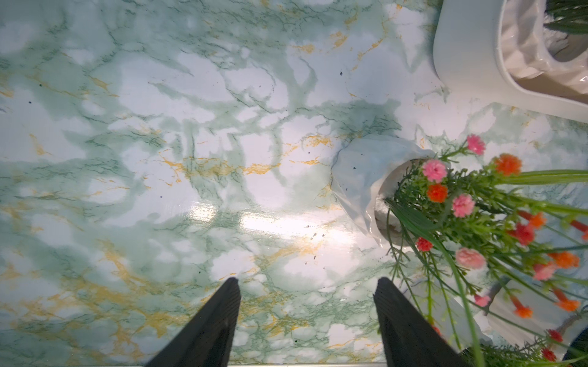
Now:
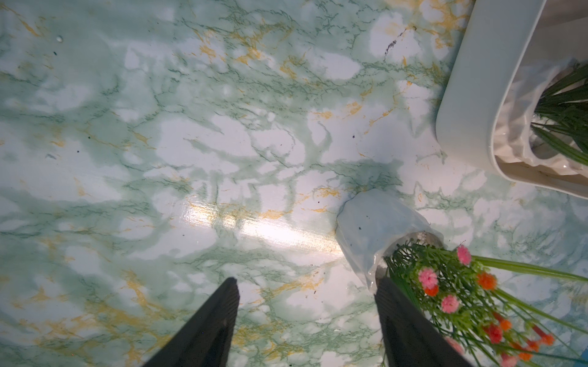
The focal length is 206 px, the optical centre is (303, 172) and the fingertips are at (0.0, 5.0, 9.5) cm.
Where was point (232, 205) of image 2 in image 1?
[212, 159]
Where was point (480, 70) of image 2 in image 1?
out of view
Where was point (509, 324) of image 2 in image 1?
[541, 219]
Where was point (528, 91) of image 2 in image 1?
out of view
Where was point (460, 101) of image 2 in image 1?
[458, 13]
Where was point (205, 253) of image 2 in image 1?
[188, 216]
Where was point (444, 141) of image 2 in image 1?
[444, 70]
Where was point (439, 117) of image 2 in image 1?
[436, 45]
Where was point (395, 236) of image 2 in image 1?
[394, 163]
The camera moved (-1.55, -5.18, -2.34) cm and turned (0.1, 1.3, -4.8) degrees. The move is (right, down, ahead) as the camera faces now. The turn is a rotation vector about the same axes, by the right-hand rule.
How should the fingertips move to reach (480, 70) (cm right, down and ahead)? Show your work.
In image 1: out of view, so can't triangulate
Depth ≈ 18.9 cm
Right of the camera ≈ 16.2 cm
Down from the camera ≈ -8.8 cm
Offset = (right, down, depth) − fingertips = (16.2, -8.8, 18.9) − (0.0, 5.0, 9.5) = (16.2, -13.8, 9.4) cm
Is that point where the fingertips would close? no
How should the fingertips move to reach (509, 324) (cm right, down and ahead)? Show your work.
In image 1: (541, 219)
Lens distortion: small
Corrected for the turn = (541, 219) rotated by (-0.1, -1.3, 4.8) degrees = (526, 237)
Disparity in y = 237 − 324 = -87 px
Pixels from centre = 237 − 172 = 65 px
Depth = (focal length × move down − pixels from centre × move ahead) / disparity = (206 × (-5.18) − 65 × (-2.34)) / (-87) = (-1067.08 − (-152.1)) / (-87) = -914.98 / (-87) = 10.5 cm
Right of the camera ≈ 10.5 cm
Down from the camera ≈ 7.3 cm
Offset = (right, down, depth) − fingertips = (10.5, 7.3, 10.5) − (0.0, 5.0, 9.5) = (10.5, 2.3, 1.0) cm
Is that point where the fingertips would close? no
